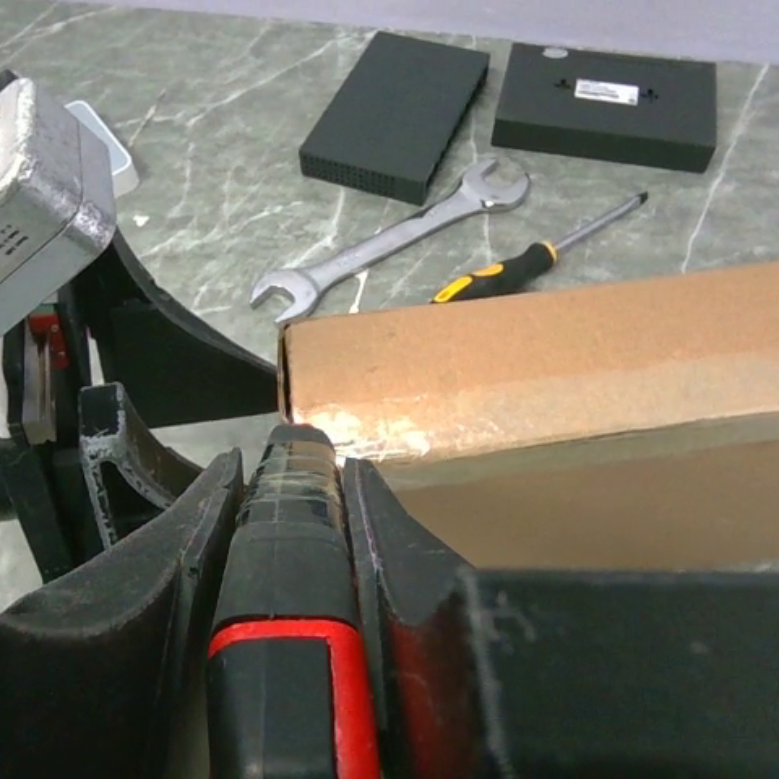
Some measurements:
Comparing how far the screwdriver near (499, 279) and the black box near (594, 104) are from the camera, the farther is the black box.
